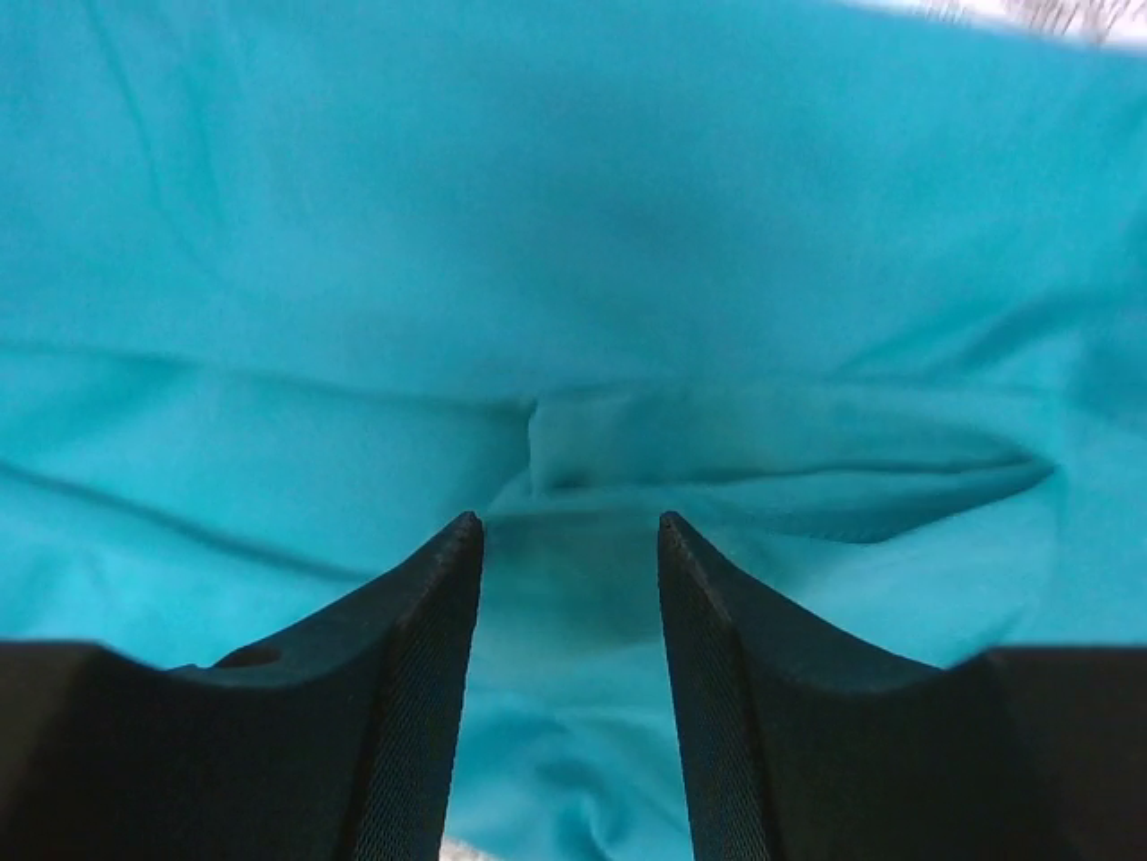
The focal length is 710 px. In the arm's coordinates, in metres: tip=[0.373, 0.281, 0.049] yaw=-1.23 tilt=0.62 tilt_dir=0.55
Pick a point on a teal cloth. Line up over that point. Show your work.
Teal cloth: pixel (782, 269)
Going straight down, the gripper lands at: (584, 489)
Error right in the picture: about 0.044 m
Error up in the picture: about 0.053 m
Picture right, in the arm's axes = (cos(yaw), sin(yaw)) = (cos(-1.23), sin(-1.23)) = (0.334, -0.942)
Picture up, in the arm's axes = (-sin(yaw), cos(yaw)) = (0.942, 0.334)
Move = error right * picture right + error up * picture up = 0.044 * (0.334, -0.942) + 0.053 * (0.942, 0.334) = (0.065, -0.024) m
Goal = tip + move = (0.373, 0.281) + (0.065, -0.024) = (0.438, 0.257) m
Length of the move = sqrt(0.065^2 + (-0.024)^2) = 0.069 m
Already lined up (within 0.02 m)? 0.069 >= 0.02, so no
